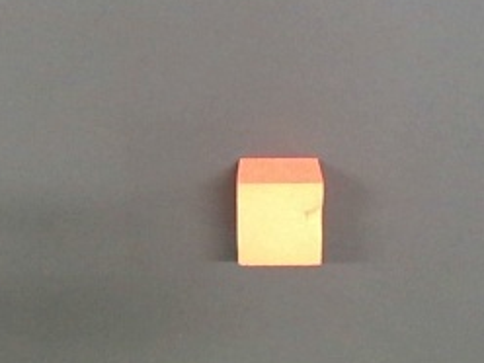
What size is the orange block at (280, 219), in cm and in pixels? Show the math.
Real span ≈ 7.9 cm
Opposite edges: (280, 159), (280, 264)
Span in pixels = 264 - 159 = 105 px
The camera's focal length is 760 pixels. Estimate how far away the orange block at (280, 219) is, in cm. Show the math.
Distance from the camera = focal length × real span / span in pixels = 760 × 7.9 / 105 = 57.2 cm
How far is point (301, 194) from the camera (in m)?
0.532
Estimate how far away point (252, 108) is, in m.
0.571
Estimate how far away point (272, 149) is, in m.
0.580
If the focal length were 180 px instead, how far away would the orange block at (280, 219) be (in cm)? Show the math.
Distance from the camera = focal length × real span / span in pixels = 180 × 7.9 / 105 = 13.5 cm
